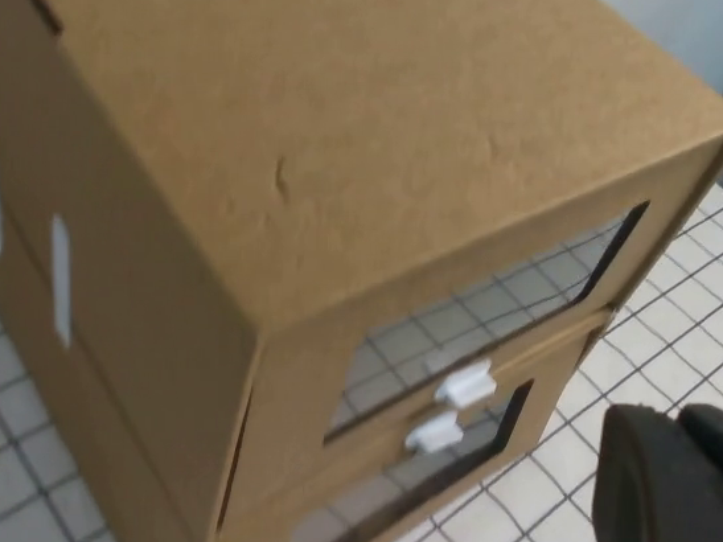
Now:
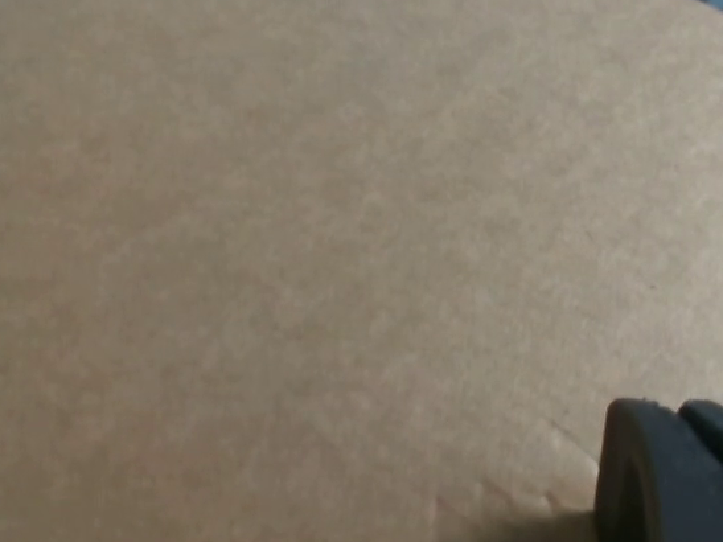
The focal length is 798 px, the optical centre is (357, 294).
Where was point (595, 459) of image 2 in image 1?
[498, 189]
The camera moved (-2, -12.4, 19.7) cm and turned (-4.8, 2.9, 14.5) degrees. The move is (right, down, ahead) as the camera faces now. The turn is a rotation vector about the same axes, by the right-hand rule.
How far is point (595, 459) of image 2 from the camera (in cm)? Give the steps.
Same point in image 1: (498, 189)
Lens distortion: small
With the camera's turn undone = (498, 189) rotated by (4.8, -2.9, -14.5) degrees = (420, 94)
Disparity in y = 94 - 459 = -365 px
Pixels from centre = 94 - 294 = -200 px
Depth = (focal length · move down - pixels from centre · move ahead) / disparity = (798 · (-12.4) - (-200) · 19.7) / (-365) = (-9895.2 - (-3940)) / (-365) = -5955.2 / (-365) = 16.3 cm
